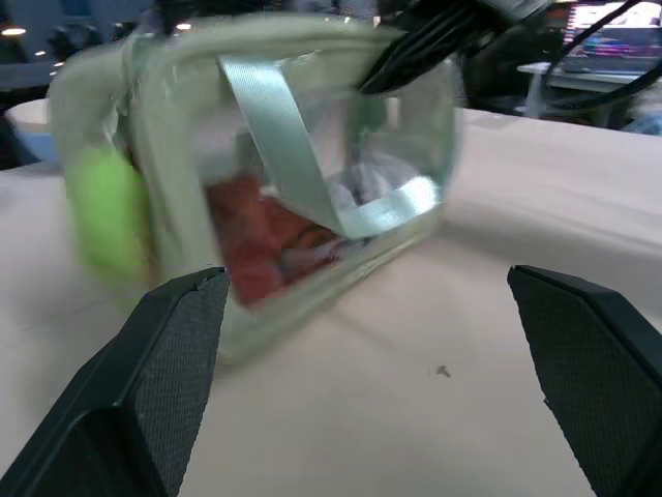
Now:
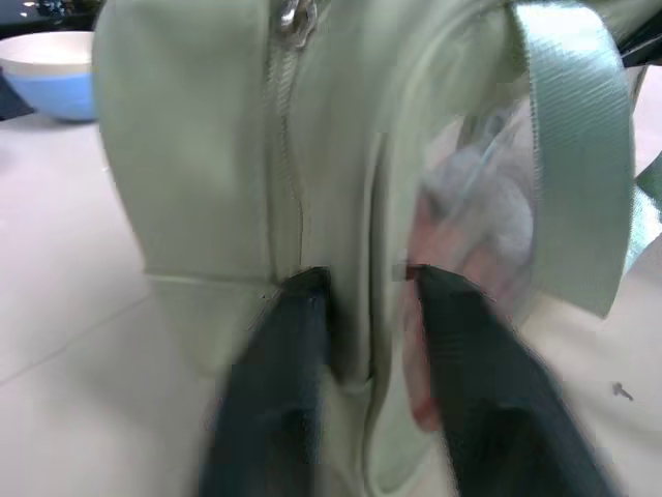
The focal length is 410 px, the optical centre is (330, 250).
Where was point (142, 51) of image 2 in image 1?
[69, 124]
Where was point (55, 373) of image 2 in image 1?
[17, 352]
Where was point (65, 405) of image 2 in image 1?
[20, 373]
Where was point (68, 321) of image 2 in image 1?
[35, 317]
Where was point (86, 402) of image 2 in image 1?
[36, 371]
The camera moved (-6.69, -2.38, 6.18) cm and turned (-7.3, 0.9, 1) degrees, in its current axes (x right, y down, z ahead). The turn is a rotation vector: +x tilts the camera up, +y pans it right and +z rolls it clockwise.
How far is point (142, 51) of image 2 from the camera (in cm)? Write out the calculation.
Match in image 1: (69, 124)
Lens distortion: small
Without the rotation = (69, 124) rotated by (7.3, -0.9, -1) degrees = (44, 67)
Parallax in x = 44 - 142 = -98 px
Pixels from centre = 44 - 330 = -286 px
Depth = (focal length * move right - pixels from centre * move ahead) / parallax = (410 * (-6.69) - (-286) * 6.18) / (-98) = (-2742.9 - (-1767.48)) / (-98) = -975.42 / (-98) = 10.0 cm
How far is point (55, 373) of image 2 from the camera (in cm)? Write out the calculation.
Match in image 1: (17, 352)
Lens distortion: small
Without the rotation = (17, 352) rotated by (7.3, -0.9, -1) degrees = (16, 304)
Parallax in y = 304 - 373 = -69 px
Pixels from centre = 304 - 250 = 54 px
Depth = (focal length * move down - pixels from centre * move ahead) / parallax = (410 * (-2.38) - 54 * 6.18) / (-69) = (-975.8 - 333.72) / (-69) = -1309.52 / (-69) = 19.0 cm
